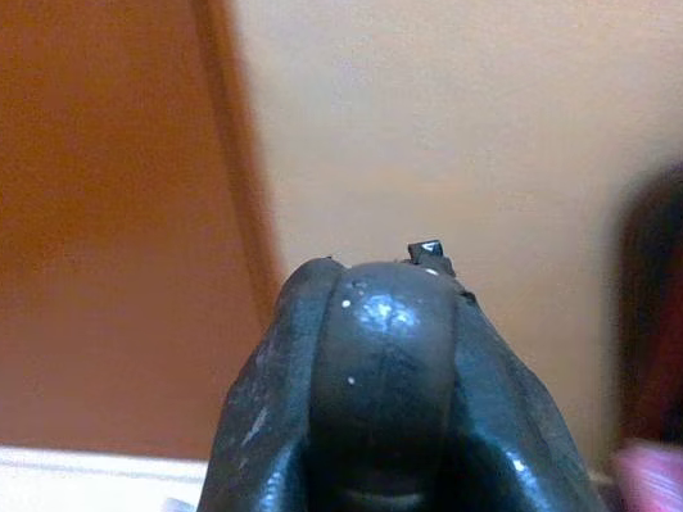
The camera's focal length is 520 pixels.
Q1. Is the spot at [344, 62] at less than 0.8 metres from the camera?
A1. yes

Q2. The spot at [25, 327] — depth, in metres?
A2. 0.875

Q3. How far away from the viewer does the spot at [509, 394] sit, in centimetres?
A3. 6.2

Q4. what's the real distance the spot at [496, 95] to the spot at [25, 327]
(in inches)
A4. 32.5

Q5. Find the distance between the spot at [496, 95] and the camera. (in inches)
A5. 21.7

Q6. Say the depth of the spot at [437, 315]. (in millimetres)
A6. 63

